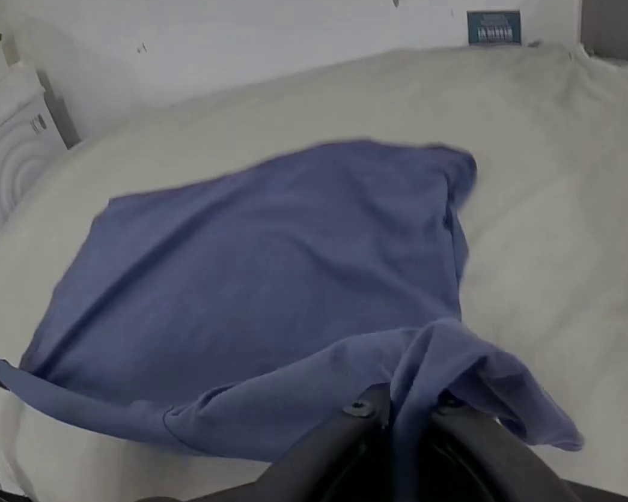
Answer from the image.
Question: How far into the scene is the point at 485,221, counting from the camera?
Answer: 31.4 centimeters.

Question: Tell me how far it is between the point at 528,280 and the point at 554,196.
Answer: 12.5 centimeters.

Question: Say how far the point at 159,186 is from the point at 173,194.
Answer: 8.6 centimeters.

